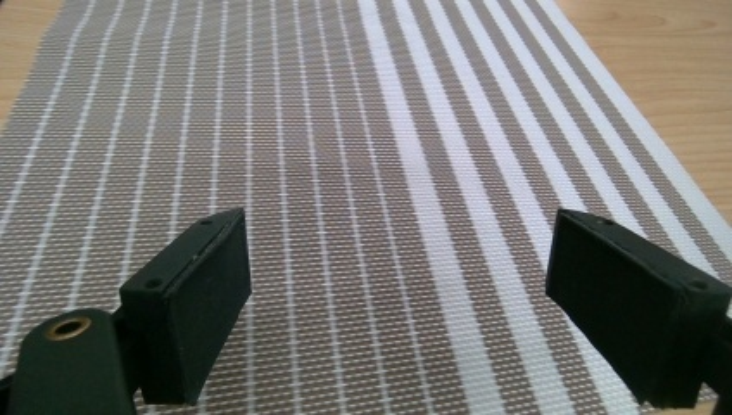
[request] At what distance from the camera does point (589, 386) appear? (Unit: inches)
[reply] Maybe 4.8 in.
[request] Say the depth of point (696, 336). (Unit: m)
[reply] Around 0.061 m.
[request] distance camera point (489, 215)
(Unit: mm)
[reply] 154 mm from the camera.
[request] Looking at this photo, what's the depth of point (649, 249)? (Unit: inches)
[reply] I'd say 2.8 in.
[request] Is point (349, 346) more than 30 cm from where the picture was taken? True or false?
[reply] False
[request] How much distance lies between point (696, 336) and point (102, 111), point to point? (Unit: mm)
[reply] ~195 mm
